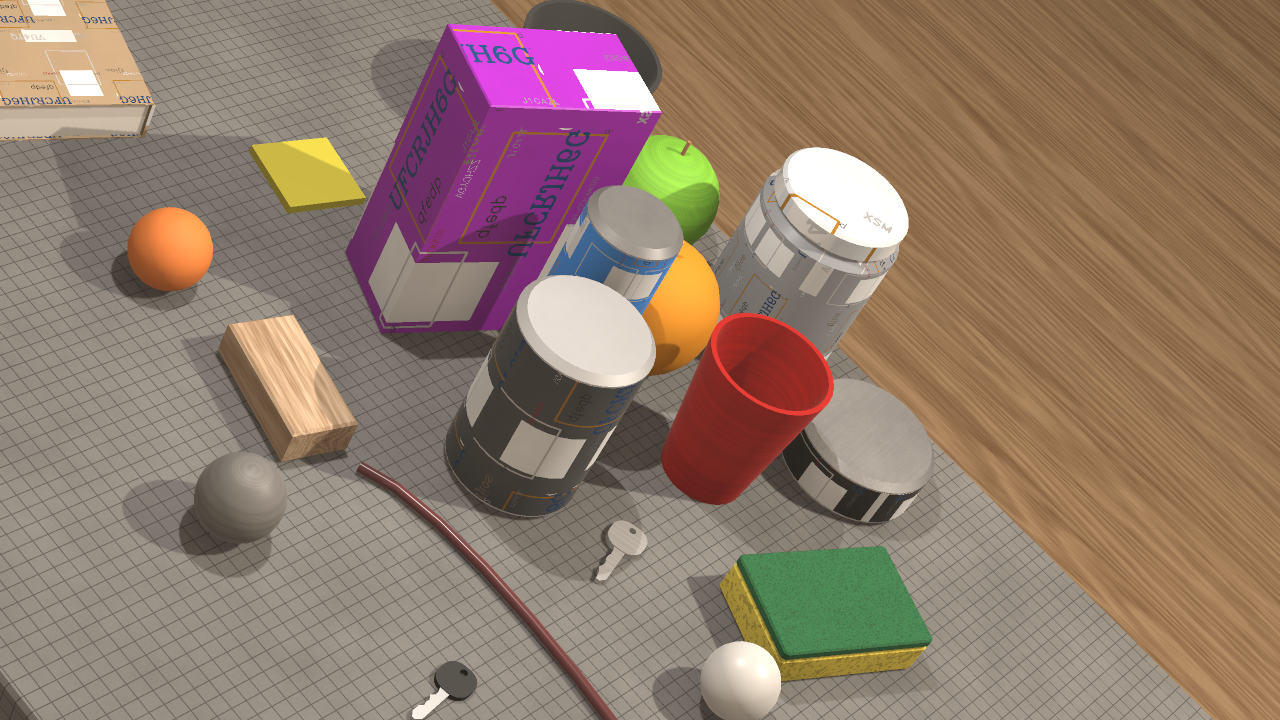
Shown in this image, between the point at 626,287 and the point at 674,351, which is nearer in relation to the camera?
the point at 626,287

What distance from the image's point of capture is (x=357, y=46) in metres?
1.275

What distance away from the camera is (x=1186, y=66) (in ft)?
12.036

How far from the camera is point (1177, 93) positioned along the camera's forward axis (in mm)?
3584

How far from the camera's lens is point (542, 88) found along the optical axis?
1.032 meters

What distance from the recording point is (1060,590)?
3.934 feet

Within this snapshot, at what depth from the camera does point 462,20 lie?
1340 millimetres

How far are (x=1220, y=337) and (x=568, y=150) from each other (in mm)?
2239

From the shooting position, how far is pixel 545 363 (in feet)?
3.245

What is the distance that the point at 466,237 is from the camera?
1076 mm

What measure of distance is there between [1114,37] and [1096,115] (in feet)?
0.933

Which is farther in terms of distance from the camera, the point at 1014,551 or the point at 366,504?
the point at 1014,551

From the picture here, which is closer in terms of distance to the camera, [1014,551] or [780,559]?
[780,559]

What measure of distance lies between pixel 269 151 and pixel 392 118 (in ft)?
0.327

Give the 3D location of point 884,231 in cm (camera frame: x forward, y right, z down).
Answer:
(115.7, 13.6, -7.2)

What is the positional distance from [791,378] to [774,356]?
0.049 ft

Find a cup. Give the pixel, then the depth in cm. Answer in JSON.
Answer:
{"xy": [732, 421], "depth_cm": 107.5}

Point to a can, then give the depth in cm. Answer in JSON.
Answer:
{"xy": [549, 395], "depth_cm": 99.8}

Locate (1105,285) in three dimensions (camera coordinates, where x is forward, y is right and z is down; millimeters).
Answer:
(3068, 689, -110)
